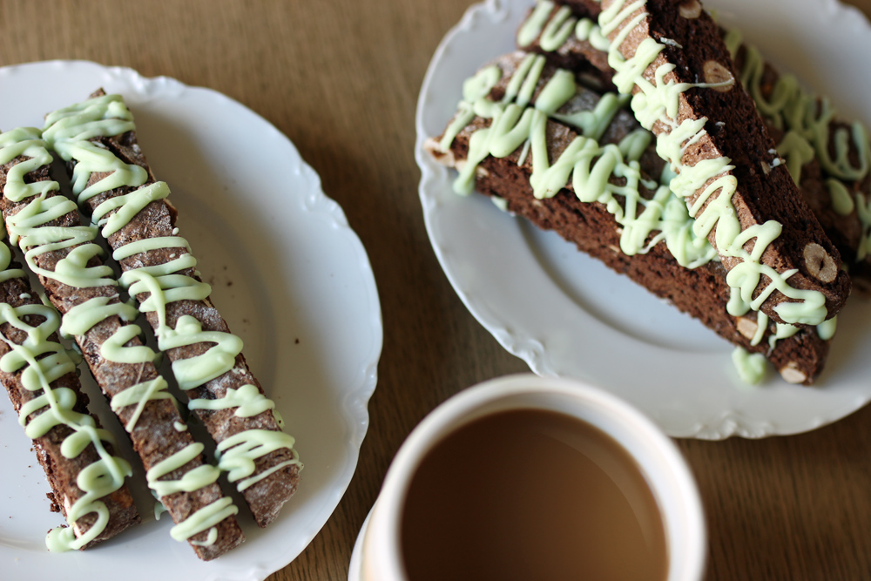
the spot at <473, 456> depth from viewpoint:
7 inches
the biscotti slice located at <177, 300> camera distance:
9 inches
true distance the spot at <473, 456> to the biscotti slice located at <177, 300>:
4 inches
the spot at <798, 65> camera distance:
13 inches
